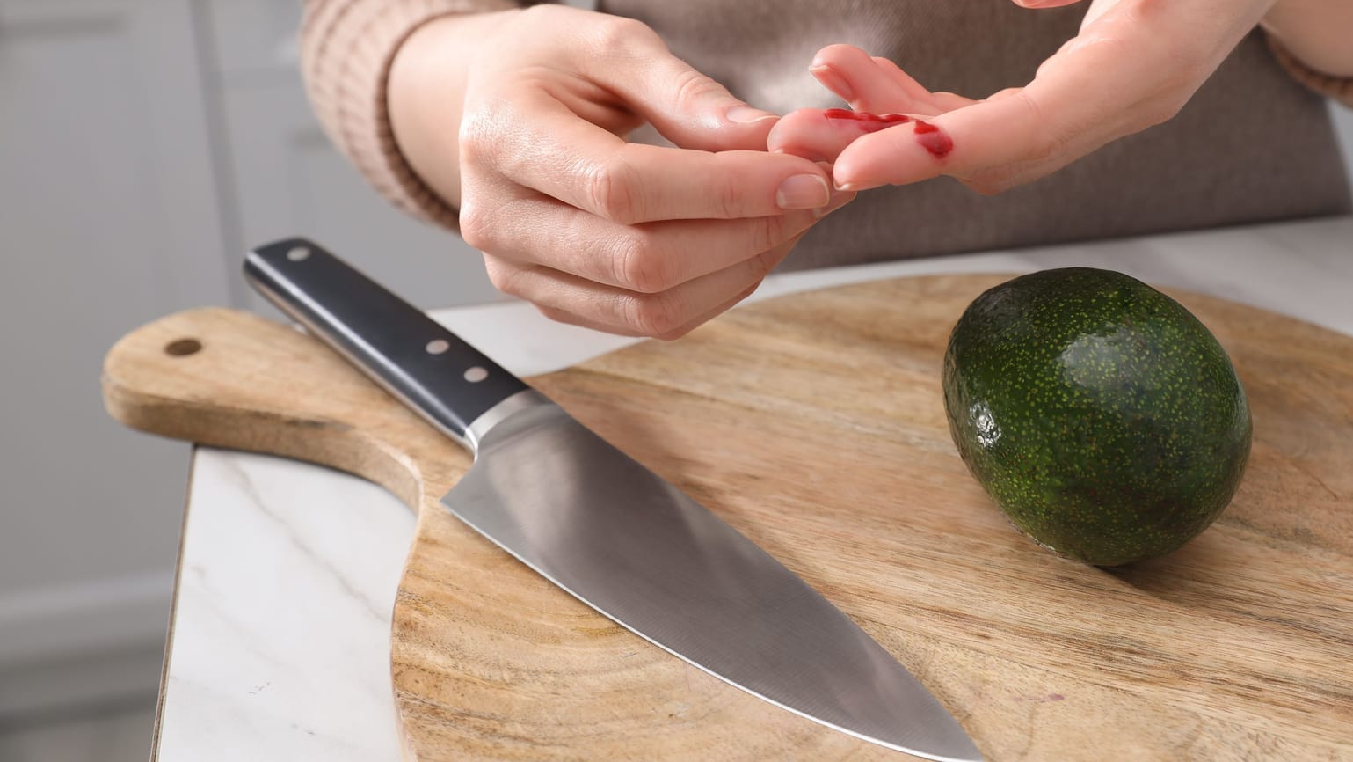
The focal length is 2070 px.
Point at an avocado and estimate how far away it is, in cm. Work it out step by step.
Position in the image: (1096, 411)
Edge pixels: (968, 310), (1221, 509)
Size in the image = sqrt((1221 - 968)^2 + (509 - 310)^2) = 322 px
Actual size: about 8.5 cm
Depth = focal length * actual size / size in the image = 2070 * 8.5 / 322 = 54.6 cm
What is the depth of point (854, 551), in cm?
57.6
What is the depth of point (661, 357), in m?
0.66
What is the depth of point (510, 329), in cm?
70.6
